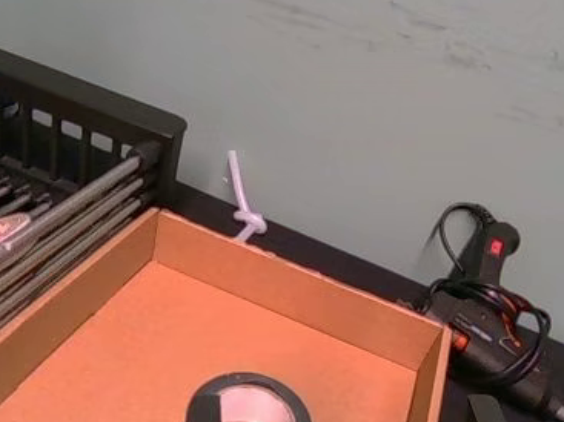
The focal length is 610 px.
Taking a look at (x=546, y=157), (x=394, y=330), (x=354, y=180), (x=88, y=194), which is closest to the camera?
(x=88, y=194)

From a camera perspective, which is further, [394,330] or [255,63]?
[255,63]

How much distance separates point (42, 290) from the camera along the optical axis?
1.017ft

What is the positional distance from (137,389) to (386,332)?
149mm

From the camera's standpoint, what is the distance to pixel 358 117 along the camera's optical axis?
1.426ft

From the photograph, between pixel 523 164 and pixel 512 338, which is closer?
pixel 512 338

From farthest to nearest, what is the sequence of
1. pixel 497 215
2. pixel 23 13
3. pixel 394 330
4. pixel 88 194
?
pixel 23 13 → pixel 497 215 → pixel 394 330 → pixel 88 194

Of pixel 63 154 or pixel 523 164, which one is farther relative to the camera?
pixel 63 154

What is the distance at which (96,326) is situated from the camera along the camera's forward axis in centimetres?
34.6

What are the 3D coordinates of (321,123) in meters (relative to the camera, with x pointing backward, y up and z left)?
(-0.447, 0.064, -0.030)

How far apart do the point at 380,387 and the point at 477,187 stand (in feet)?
0.53

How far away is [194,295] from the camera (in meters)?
0.39

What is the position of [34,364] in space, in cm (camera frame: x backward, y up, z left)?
(-30.8, -7.7, 12.4)

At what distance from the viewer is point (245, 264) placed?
1.258 feet

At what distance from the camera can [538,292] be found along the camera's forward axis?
434 millimetres

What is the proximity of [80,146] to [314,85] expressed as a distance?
0.17m

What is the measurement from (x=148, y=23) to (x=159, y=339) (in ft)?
0.82

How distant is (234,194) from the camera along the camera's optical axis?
0.50m

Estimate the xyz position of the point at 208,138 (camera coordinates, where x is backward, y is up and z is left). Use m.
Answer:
(-0.492, 0.057, 0.058)

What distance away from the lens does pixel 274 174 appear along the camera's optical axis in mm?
480

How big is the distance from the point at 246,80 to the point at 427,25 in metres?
0.14

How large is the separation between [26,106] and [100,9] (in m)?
0.12

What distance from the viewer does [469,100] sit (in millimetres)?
399
